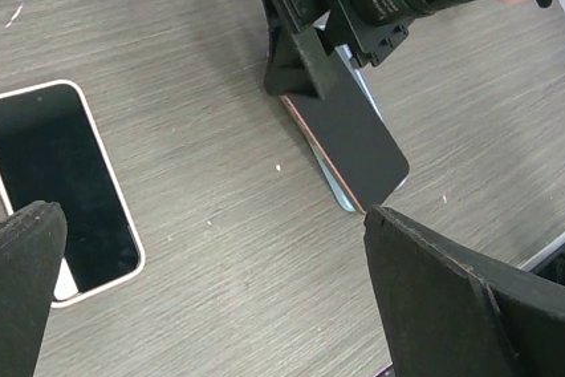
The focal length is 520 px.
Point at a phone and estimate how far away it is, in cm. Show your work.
Position in the image: (40, 137)
Opposite edges: (20, 89), (99, 292)
Size in pixels = √((99 - 20)² + (292 - 89)²) = 218 px
Physical size ≈ 15.1 cm
Depth = focal length · physical size / size in pixels = 520 · 15.1 / 218 = 36.0 cm
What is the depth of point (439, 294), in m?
0.10
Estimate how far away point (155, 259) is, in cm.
37.9
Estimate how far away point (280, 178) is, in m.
0.44
